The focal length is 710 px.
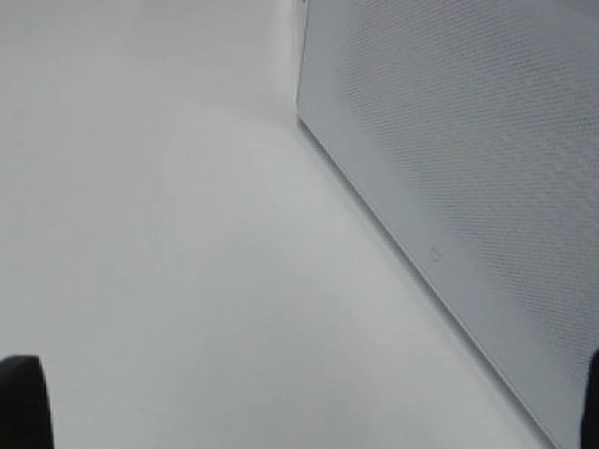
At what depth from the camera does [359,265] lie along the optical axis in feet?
1.509

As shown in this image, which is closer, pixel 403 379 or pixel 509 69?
pixel 509 69

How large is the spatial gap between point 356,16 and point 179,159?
6.60 inches

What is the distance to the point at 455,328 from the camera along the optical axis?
0.433m

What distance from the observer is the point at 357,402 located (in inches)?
15.69

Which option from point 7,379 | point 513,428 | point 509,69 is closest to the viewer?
point 7,379

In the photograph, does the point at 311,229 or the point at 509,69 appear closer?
the point at 509,69

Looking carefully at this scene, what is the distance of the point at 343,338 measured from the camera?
0.424 m

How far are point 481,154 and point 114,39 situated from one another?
35.9 centimetres

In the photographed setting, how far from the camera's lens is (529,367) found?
38.5cm

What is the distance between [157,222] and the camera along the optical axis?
471mm

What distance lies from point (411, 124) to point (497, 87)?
8.2cm

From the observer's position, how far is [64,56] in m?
0.573

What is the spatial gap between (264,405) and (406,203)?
0.150 meters

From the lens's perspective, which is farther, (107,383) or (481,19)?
(107,383)

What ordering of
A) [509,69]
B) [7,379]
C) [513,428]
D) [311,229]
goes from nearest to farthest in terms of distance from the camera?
[7,379]
[509,69]
[513,428]
[311,229]

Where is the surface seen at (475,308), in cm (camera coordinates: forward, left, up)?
(41.1, -10.3, -4.9)

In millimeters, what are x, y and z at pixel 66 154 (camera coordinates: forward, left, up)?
(506, 163, 49)

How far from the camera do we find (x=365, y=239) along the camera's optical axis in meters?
0.474

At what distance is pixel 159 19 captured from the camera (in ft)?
2.014

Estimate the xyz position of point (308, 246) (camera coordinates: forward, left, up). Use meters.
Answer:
(0.467, -0.006, -0.015)

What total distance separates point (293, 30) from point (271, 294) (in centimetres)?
27.5

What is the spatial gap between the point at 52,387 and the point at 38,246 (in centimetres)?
10.0
